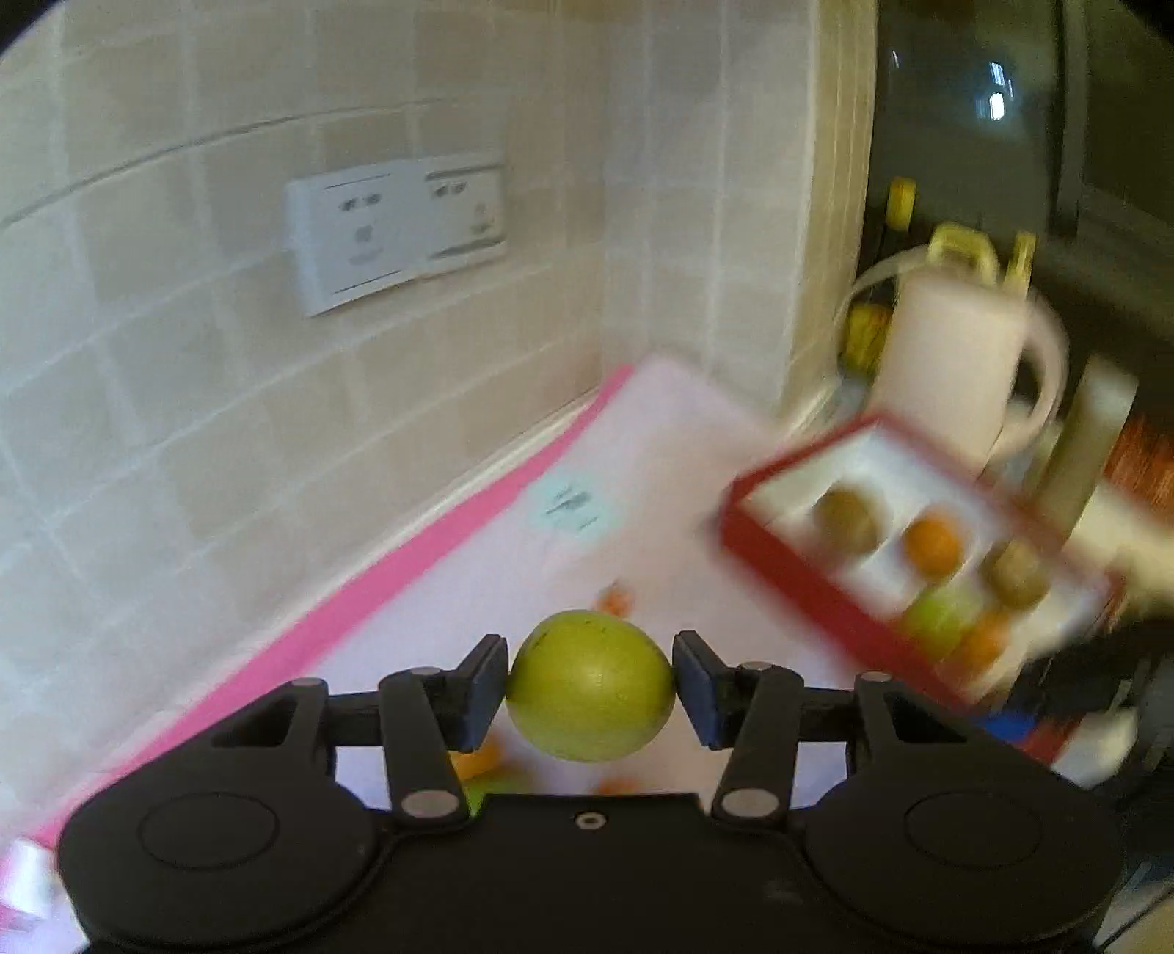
### how wide is the green apple, more than 21 mm? Write 1 for yes and 0 for no.
1

### I'm trying to figure out if the white kettle or the box is closer to the camera. Which?
Checking the white kettle against the box, the one with less depth is the box.

### Depth reading at the green apple?
Relative to the camera, the green apple sits at a depth of 127 mm.

